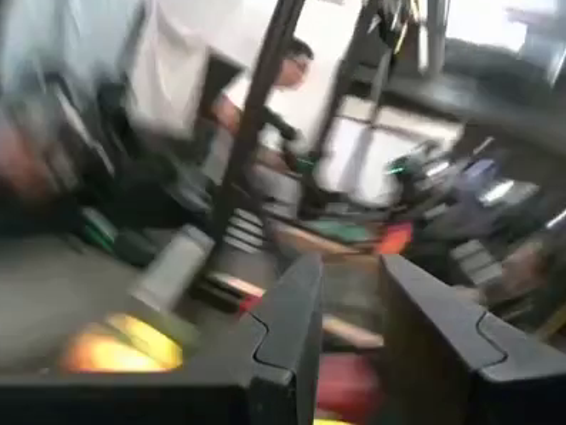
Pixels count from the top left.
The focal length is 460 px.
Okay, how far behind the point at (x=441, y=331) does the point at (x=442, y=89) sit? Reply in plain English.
280.3 centimeters.

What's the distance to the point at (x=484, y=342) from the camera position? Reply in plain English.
That's 6.4 centimeters.

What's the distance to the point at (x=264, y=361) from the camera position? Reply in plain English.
Close to 6.1 centimeters.

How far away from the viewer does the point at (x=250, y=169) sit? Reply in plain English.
It's roughly 78.6 centimeters from the lens.

